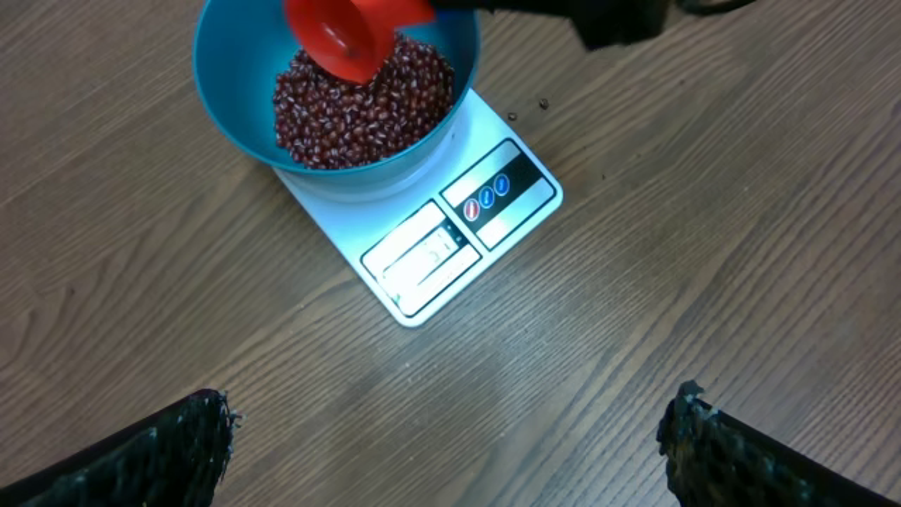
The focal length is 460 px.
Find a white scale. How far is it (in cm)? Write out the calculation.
Location: (424, 227)
Edges: (342, 252), (501, 120)
Span in the image = sqrt((501 - 342)**2 + (252 - 120)**2) = 207 px
True span ~ 15.2 cm
Depth = focal length * true span / span in the image = 460 * 15.2 / 207 = 33.8 cm
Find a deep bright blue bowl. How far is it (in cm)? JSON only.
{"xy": [245, 42], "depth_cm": 30.0}
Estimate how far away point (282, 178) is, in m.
0.336
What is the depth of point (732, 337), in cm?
32.5
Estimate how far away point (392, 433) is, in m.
0.315
